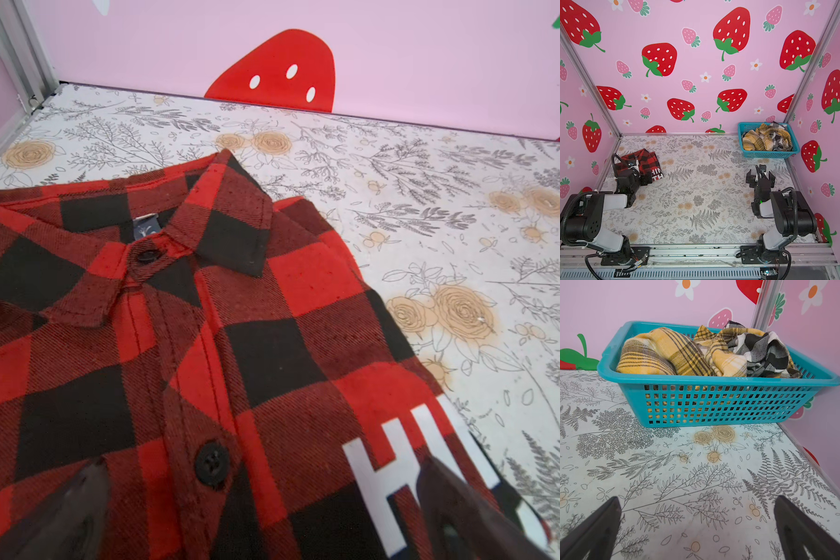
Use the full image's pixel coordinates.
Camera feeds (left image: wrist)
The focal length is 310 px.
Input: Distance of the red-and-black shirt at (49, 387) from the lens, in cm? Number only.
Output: 14.1
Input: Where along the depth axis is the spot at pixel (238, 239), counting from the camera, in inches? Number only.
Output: 7.6
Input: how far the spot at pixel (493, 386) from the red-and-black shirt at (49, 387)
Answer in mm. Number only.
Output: 235
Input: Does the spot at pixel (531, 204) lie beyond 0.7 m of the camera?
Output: Nope
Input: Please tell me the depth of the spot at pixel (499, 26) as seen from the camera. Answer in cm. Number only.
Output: 32.7
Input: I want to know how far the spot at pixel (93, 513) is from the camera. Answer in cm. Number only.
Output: 8.0
